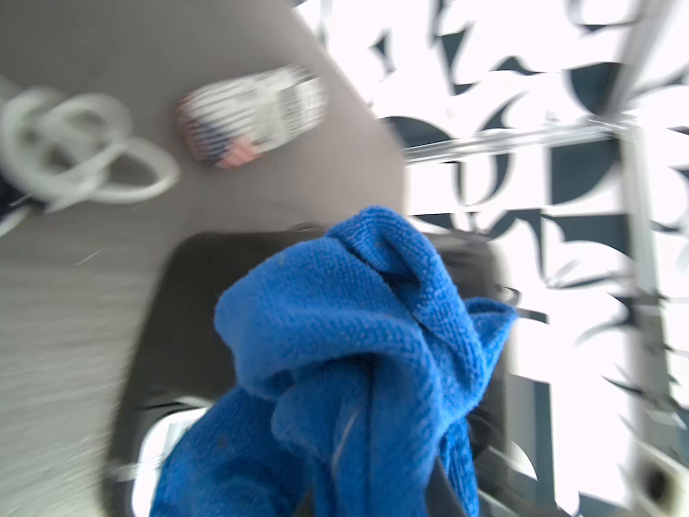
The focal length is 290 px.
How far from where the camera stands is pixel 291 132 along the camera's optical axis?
11.98 inches

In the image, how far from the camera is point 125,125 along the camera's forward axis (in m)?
0.21

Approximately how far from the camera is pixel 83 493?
19.8cm

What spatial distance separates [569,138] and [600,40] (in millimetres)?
215

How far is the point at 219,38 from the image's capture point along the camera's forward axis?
27.1 cm

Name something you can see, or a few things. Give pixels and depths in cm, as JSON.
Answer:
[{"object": "newsprint-patterned pouch", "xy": [250, 118], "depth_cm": 25.4}]

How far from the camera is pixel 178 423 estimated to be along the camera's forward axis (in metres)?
0.24

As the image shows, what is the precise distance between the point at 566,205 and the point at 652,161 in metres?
0.16

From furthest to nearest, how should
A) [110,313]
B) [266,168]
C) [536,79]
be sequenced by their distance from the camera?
[536,79]
[266,168]
[110,313]

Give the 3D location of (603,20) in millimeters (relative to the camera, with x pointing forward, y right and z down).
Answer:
(353, 357, -307)

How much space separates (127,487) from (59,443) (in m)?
0.06

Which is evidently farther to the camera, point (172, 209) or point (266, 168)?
point (266, 168)

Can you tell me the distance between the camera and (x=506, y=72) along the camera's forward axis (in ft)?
1.51

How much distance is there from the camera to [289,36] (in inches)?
13.75

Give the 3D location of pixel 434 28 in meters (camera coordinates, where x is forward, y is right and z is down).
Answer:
(0.407, 0.135, -0.319)

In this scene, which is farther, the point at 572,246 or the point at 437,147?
the point at 437,147

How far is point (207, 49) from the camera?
261 millimetres

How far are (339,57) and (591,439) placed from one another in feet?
2.45
